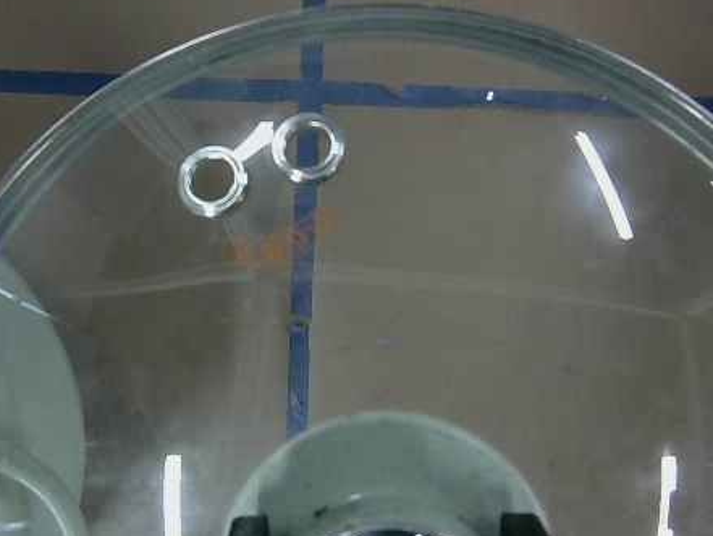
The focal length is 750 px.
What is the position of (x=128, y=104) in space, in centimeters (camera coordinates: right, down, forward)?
(-5.5, -3.9, 18.1)

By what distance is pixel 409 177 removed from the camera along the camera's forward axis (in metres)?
0.345

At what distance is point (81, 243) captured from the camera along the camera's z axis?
0.321m

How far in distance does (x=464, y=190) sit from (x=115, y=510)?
0.216 meters

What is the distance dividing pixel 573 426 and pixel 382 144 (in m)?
0.163

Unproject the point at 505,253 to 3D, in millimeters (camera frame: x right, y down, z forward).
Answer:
(69, -7, 351)

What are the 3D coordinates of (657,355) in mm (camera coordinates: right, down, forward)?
(141, 41, 359)

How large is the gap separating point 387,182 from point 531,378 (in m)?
0.116

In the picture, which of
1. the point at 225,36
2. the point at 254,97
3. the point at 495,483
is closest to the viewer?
the point at 495,483

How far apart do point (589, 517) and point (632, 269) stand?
12.5cm

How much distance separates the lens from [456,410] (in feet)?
1.190

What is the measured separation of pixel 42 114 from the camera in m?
0.339

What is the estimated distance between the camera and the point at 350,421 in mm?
153

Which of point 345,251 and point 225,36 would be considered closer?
point 225,36

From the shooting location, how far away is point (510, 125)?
0.341 m

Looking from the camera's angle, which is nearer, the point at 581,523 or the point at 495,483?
the point at 495,483

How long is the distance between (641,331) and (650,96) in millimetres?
204

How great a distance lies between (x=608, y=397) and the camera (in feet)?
1.188

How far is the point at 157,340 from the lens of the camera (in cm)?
34.3

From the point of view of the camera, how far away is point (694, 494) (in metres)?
0.370

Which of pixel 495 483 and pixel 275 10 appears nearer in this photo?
pixel 495 483

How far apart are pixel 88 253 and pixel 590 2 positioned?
24.4 centimetres

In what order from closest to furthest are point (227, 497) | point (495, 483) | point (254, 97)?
1. point (495, 483)
2. point (254, 97)
3. point (227, 497)
